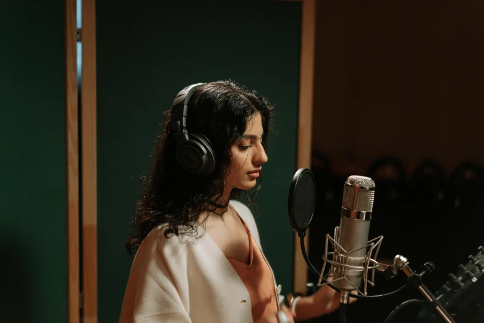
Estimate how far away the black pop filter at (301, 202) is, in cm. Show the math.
Opposite edges: (301, 168), (301, 236)
True span parallel to the image plane ≈ 14.5 cm
Span in pixels = 236 - 168 = 68 px
Focal length ≈ 470 px
Distance = focal length * true span / span in pixels = 470 * 14.5 / 68 = 100.2 cm
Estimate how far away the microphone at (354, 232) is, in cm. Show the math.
Opposite edges: (354, 175), (343, 303)
True span parallel to the image plane ≈ 25.7 cm
Span in pixels = sqrt((354 - 343)^2 + (303 - 175)^2) = 128 px
Distance = focal length * true span / span in pixels = 470 * 25.7 / 128 = 94.4 cm
